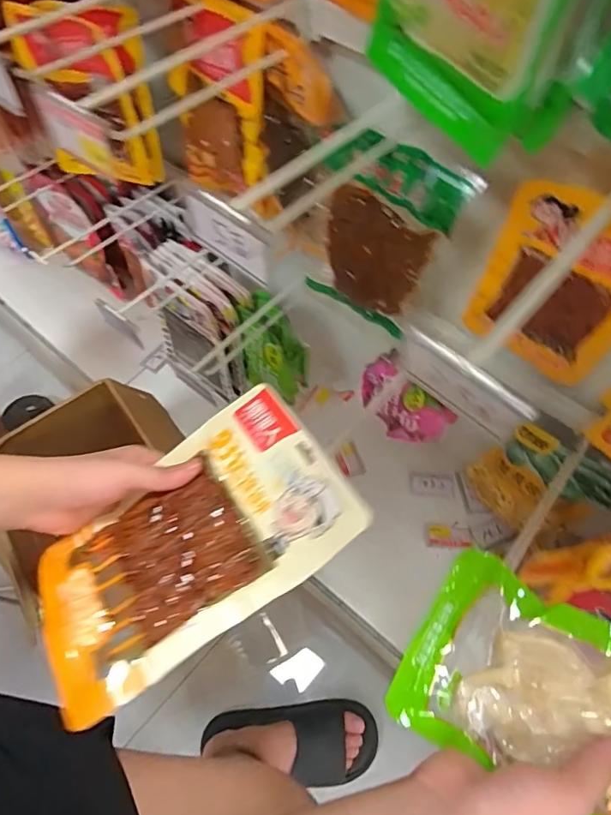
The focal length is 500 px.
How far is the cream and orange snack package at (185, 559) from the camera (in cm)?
39.7
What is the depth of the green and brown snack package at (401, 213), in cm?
52.0
